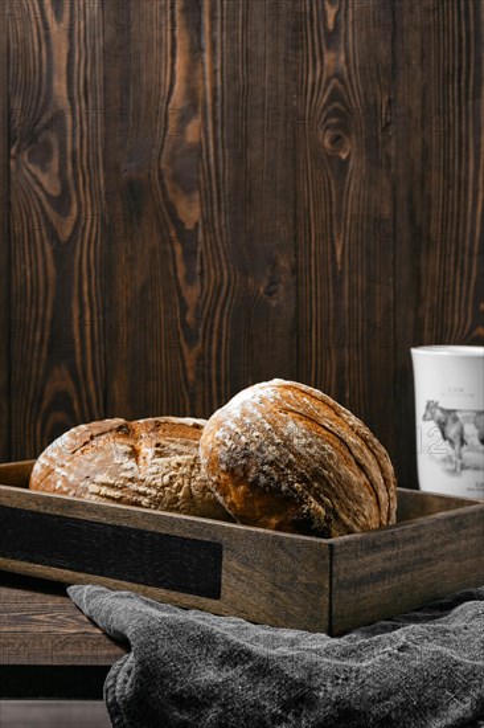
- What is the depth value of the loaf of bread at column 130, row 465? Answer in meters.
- 1.8 metres
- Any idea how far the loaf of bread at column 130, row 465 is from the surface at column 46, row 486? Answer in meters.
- 0.1 metres
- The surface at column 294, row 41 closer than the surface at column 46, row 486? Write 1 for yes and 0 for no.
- 0
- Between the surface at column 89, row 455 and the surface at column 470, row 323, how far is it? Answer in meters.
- 0.8 metres
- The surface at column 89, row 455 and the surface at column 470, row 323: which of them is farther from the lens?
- the surface at column 470, row 323
